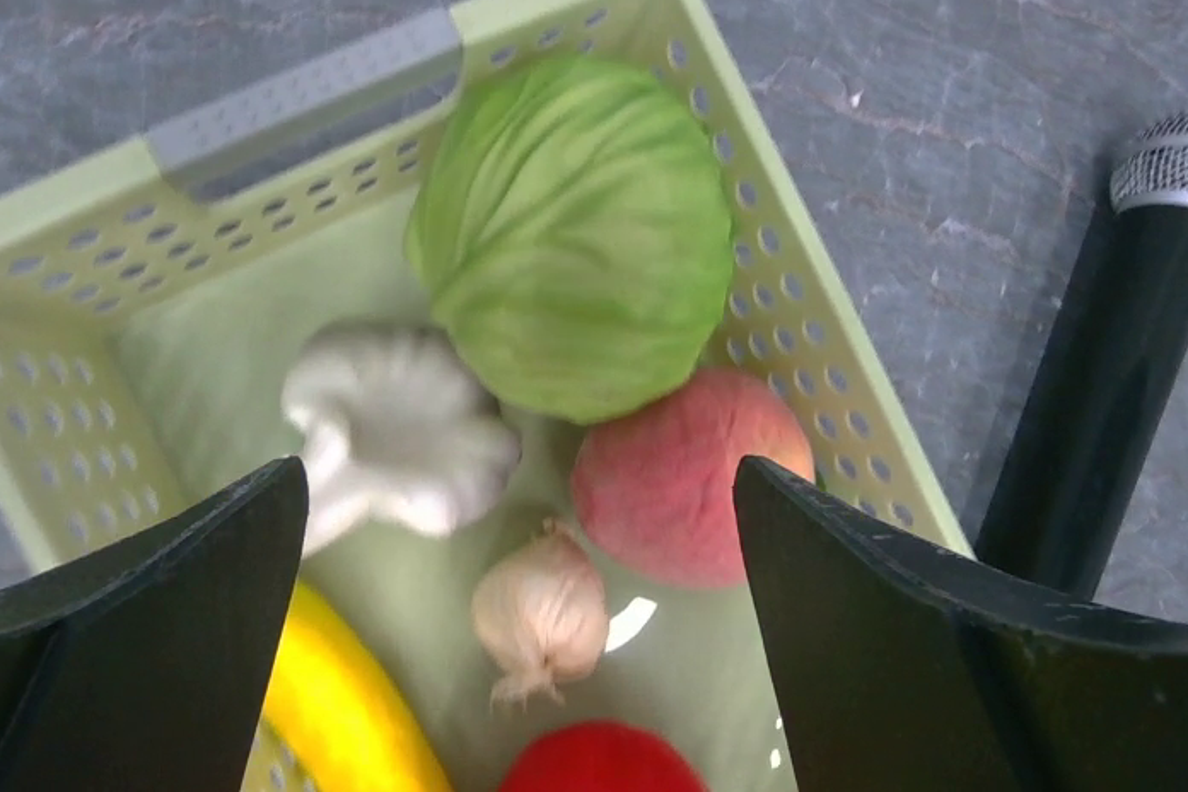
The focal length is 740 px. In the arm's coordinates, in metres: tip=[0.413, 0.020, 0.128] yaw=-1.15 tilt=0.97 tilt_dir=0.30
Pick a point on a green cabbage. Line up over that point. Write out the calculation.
Green cabbage: pixel (565, 238)
Spot straight below the gripper: (479, 465)
Offset right in the image ≈ 0.014 m
Offset up in the image ≈ 0.055 m
Image right, in the arm's axes = (cos(yaw), sin(yaw)) = (cos(-1.15), sin(-1.15)) = (0.408, -0.913)
Image up, in the arm's axes = (-sin(yaw), cos(yaw)) = (0.913, 0.408)
Move = offset right × image right + offset up × image up = 0.014 × (0.408, -0.913) + 0.055 × (0.913, 0.408) = (0.056, 0.010) m
Goal = tip + move = (0.413, 0.020) + (0.056, 0.010) = (0.469, 0.030) m
Distance to move = √(0.056² + 0.010²) = 0.057 m
Lined up before moving (within 0.02 m)? 0.057 ≥ 0.02, so no
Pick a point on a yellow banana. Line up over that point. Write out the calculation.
Yellow banana: pixel (335, 710)
Spot straight below the gripper: (479, 465)
Offset right in the image ≈ -0.043 m
Offset up in the image ≈ -0.071 m
Image right, in the arm's axes = (cos(yaw), sin(yaw)) = (cos(-1.15), sin(-1.15)) = (0.408, -0.913)
Image up, in the arm's axes = (-sin(yaw), cos(yaw)) = (0.913, 0.408)
Move = offset right × image right + offset up × image up = -0.043 × (0.408, -0.913) + (-0.071) × (0.913, 0.408) = (-0.082, 0.010) m
Goal = tip + move = (0.413, 0.020) + (-0.082, 0.010) = (0.331, 0.030) m
Distance to move = √((-0.082)² + 0.010²) = 0.083 m
Lined up before moving (within 0.02 m)? 0.083 ≥ 0.02, so no
